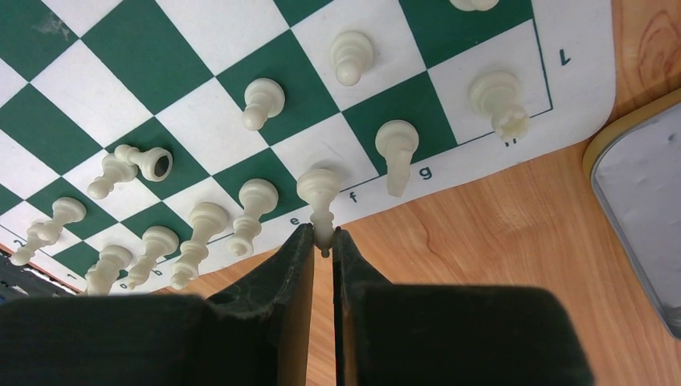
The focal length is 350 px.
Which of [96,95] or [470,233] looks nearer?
[96,95]

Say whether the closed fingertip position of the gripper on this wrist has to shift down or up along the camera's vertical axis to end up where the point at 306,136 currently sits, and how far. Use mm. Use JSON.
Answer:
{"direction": "up", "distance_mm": 42}

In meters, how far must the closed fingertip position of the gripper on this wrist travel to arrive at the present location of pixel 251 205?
0.040

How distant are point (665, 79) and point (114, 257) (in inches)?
11.11

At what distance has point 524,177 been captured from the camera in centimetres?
15.7

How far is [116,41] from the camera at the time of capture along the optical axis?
130 millimetres

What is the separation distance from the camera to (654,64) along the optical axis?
121 mm

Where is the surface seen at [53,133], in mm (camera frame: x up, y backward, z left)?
(27, -160, 133)

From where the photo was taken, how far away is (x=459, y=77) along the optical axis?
0.129 metres

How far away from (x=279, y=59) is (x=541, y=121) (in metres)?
0.106

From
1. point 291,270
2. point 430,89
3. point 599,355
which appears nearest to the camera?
point 291,270

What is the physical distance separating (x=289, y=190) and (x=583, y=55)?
0.131 meters

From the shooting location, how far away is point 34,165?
17.4 cm

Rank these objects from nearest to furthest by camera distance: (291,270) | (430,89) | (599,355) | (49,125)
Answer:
(291,270) < (430,89) < (49,125) < (599,355)

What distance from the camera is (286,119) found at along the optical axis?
0.146m

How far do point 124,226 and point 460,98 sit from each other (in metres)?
0.193

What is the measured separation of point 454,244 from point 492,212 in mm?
28

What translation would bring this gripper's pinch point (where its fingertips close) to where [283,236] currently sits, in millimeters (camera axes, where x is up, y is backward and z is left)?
(-8, -45, 24)

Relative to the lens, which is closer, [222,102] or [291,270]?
[291,270]

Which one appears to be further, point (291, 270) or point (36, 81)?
point (36, 81)

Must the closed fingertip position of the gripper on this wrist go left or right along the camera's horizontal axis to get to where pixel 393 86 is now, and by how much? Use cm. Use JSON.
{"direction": "right", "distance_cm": 2.8}

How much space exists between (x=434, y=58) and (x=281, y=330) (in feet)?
0.344

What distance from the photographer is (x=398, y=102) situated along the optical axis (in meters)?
0.137

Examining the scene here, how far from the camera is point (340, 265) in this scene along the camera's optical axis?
0.317 ft

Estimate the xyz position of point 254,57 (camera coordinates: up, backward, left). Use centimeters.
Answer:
(5.0, -13.0, 3.1)

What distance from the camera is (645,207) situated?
0.159 meters

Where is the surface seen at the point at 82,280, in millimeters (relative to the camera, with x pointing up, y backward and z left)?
(-63, -240, 179)
